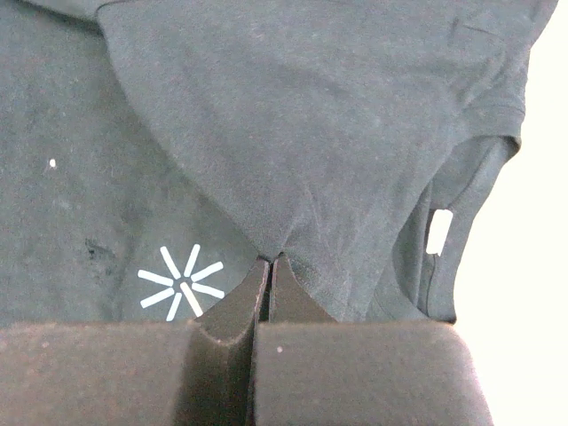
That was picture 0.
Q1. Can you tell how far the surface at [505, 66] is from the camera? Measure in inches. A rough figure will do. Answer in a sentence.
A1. The surface at [505, 66] is at a depth of 9 in.

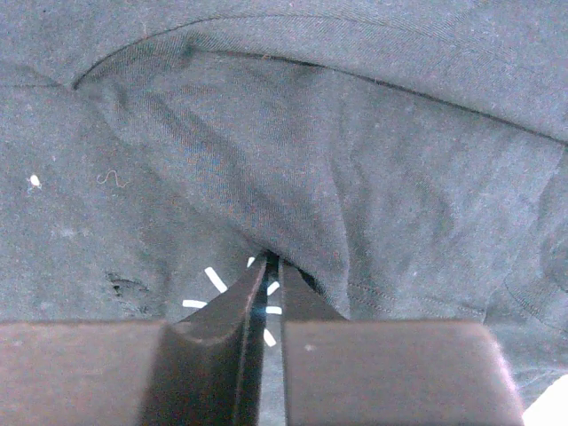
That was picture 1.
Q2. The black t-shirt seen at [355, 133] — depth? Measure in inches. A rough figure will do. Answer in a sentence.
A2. The camera is separated from the black t-shirt seen at [355, 133] by 6 in.

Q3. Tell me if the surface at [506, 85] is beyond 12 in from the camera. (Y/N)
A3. N

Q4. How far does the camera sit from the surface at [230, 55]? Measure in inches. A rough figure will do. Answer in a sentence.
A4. From the look of it, the surface at [230, 55] is 5 in from the camera.

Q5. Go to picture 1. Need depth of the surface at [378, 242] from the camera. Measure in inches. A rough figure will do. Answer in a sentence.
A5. Seen from the camera, the surface at [378, 242] lies at a depth of 6 in.

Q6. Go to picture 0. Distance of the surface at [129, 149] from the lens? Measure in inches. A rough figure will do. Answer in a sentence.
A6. The image puts the surface at [129, 149] at a depth of 8 in.

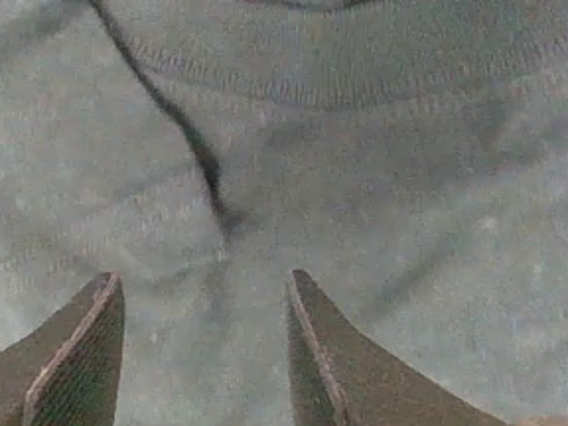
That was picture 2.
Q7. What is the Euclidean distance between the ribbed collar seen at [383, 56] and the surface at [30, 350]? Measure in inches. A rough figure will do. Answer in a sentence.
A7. The 3D distance between the ribbed collar seen at [383, 56] and the surface at [30, 350] comes to 4 in.

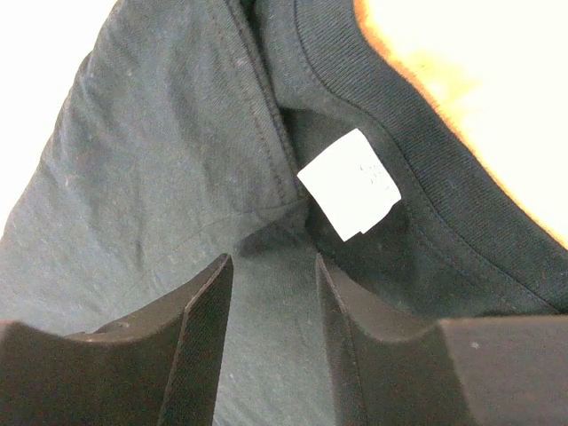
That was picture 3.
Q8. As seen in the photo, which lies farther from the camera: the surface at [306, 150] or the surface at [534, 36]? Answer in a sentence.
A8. Of the surface at [306, 150] and the surface at [534, 36], the one sitting further away is the surface at [306, 150].

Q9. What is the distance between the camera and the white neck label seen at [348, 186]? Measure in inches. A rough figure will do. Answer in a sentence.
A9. Measured from the camera, the white neck label seen at [348, 186] is 5 in away.

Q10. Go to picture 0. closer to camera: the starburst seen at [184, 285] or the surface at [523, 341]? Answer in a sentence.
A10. Checking the starburst seen at [184, 285] against the surface at [523, 341], the one with less depth is the starburst seen at [184, 285].

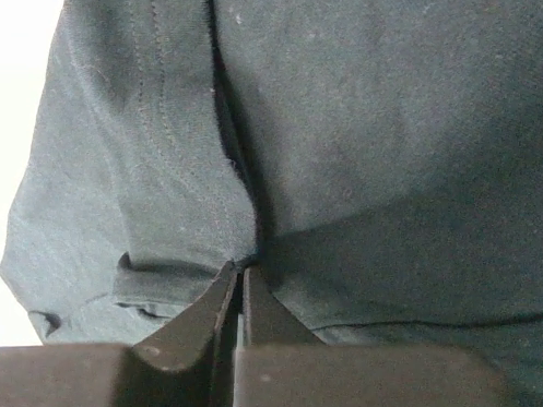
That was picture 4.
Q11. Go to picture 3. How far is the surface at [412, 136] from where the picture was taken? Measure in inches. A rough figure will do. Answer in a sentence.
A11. The range from the camera to the surface at [412, 136] is 4 in.

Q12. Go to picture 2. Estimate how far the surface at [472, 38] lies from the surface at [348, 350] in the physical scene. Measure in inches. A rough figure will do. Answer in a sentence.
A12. distance from the surface at [348, 350] to the surface at [472, 38] is roughly 3 in

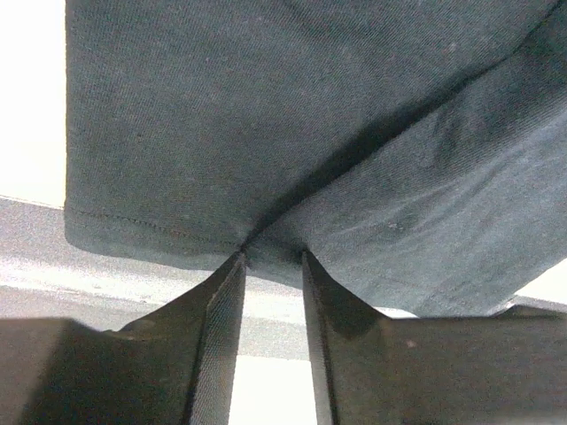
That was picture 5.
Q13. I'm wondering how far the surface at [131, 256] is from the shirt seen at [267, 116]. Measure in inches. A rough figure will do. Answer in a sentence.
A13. The direct distance between the shirt seen at [267, 116] and the surface at [131, 256] works out to 4 in.

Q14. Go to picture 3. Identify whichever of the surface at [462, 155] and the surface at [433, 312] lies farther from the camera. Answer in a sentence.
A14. Checking the surface at [462, 155] against the surface at [433, 312], the farther from the camera turns out to be the surface at [433, 312].

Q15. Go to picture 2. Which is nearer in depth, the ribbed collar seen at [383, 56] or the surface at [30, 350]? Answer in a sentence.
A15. In the comparison between the ribbed collar seen at [383, 56] and the surface at [30, 350], the closer to the camera is the surface at [30, 350].

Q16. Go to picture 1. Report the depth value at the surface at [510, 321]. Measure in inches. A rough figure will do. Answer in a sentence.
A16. The z-distance from the camera to the surface at [510, 321] is 8 in.

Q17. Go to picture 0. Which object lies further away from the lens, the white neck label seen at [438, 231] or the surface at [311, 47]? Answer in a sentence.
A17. Of the white neck label seen at [438, 231] and the surface at [311, 47], the one farther from the camera is the white neck label seen at [438, 231].

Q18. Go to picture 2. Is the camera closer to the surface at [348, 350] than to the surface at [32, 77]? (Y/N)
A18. Y

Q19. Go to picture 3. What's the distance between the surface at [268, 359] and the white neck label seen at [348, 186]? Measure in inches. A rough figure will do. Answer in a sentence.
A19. The vector from the surface at [268, 359] to the white neck label seen at [348, 186] has a length of 4 in.

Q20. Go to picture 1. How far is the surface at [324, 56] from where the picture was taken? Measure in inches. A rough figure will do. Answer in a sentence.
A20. The image puts the surface at [324, 56] at a depth of 5 in.

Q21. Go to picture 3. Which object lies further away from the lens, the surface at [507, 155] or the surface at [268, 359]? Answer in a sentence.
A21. Looking at the surface at [507, 155] and the surface at [268, 359], the one further back is the surface at [268, 359].

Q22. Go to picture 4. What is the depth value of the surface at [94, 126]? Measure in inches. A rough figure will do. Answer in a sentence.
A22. The range from the camera to the surface at [94, 126] is 7 in.

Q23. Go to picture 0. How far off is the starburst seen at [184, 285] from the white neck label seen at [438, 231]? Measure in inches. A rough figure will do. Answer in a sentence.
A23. Between the white neck label seen at [438, 231] and the starburst seen at [184, 285], the distance is 7 in.

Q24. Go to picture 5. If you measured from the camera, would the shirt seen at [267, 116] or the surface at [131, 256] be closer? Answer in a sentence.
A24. Of the shirt seen at [267, 116] and the surface at [131, 256], the shallower in depth is the shirt seen at [267, 116].

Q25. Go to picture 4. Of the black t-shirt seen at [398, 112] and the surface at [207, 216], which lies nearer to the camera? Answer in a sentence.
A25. Between the black t-shirt seen at [398, 112] and the surface at [207, 216], the lens is nearest to the black t-shirt seen at [398, 112].

